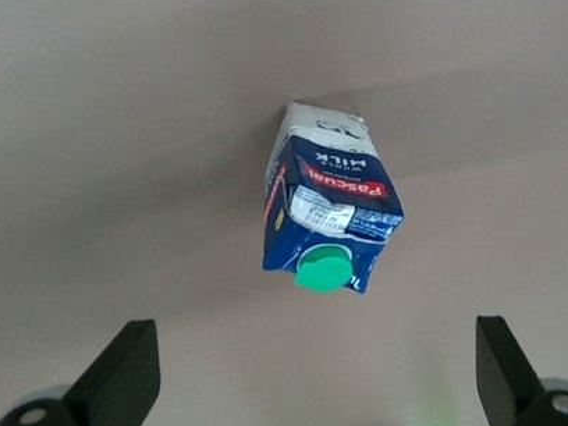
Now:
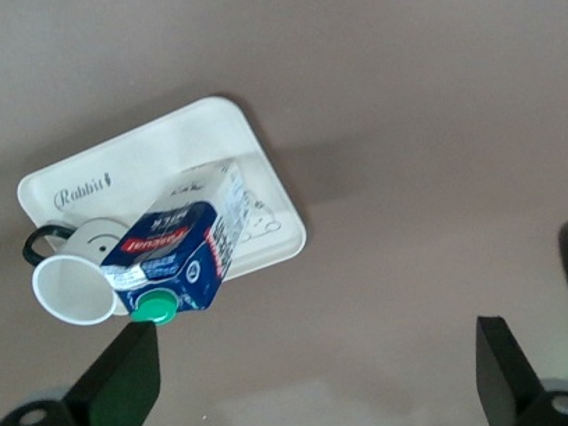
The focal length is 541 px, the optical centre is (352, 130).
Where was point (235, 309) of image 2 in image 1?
out of view
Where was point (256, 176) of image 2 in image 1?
out of view
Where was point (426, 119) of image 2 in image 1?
[79, 243]
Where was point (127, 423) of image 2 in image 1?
on the gripper
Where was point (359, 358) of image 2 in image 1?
out of view
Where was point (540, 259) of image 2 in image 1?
[224, 388]
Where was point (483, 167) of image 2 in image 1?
[149, 295]
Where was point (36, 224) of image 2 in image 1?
out of view
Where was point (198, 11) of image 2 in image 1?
out of view
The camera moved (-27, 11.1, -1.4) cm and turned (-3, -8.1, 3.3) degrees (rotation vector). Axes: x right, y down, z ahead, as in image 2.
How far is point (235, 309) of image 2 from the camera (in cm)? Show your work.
Match in image 1: out of view, so can't triangulate
Depth by eye ≈ 70.9 cm
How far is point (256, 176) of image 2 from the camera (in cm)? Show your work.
Match in image 1: out of view, so can't triangulate
Depth by eye ≈ 62.3 cm
